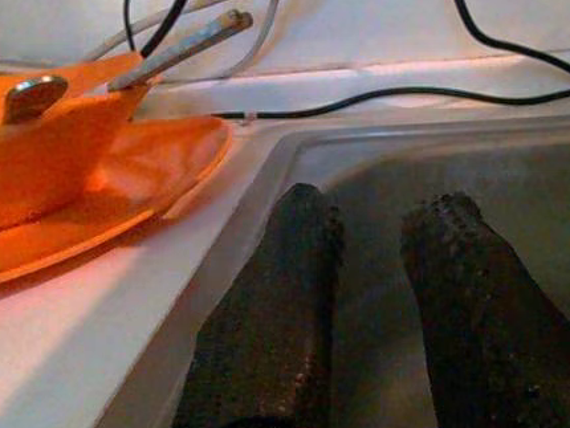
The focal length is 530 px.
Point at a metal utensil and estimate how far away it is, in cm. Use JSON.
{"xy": [36, 96], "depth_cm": 21.0}
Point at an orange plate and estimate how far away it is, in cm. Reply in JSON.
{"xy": [157, 162], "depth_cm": 30.4}
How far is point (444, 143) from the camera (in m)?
0.356
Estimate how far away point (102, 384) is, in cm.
15.8
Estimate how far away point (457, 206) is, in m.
0.090
